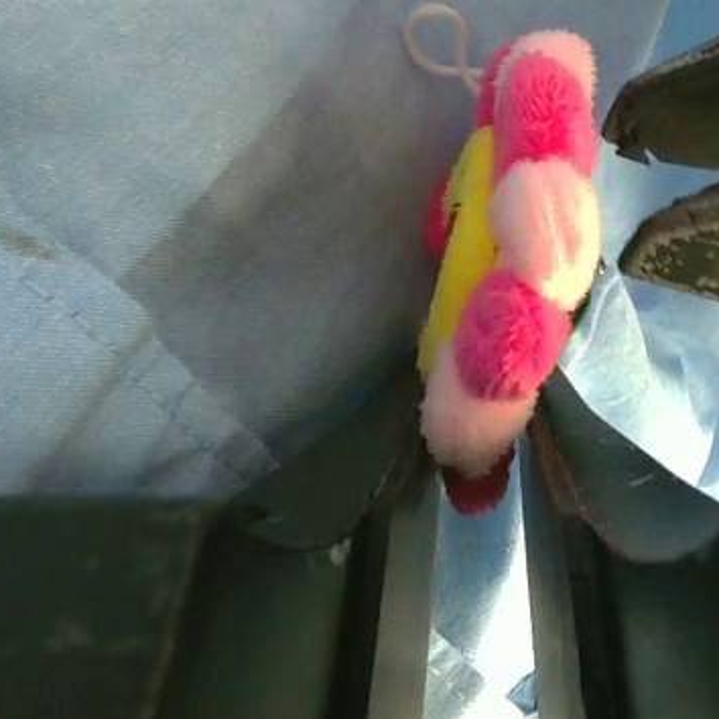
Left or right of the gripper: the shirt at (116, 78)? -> Left
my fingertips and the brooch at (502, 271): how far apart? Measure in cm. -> 5.5 cm
